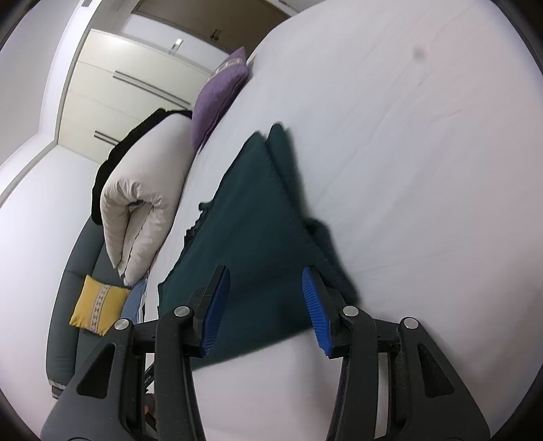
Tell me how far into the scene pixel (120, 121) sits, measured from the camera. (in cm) 194.8
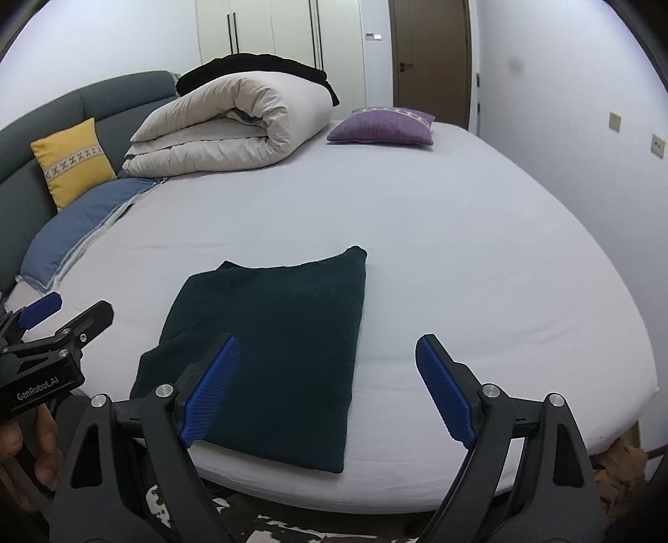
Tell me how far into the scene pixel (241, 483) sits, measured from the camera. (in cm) 18.9
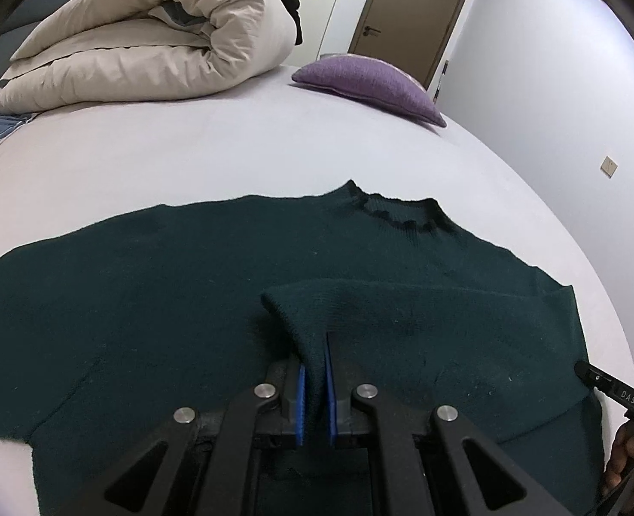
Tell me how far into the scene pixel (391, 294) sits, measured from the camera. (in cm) 16.2
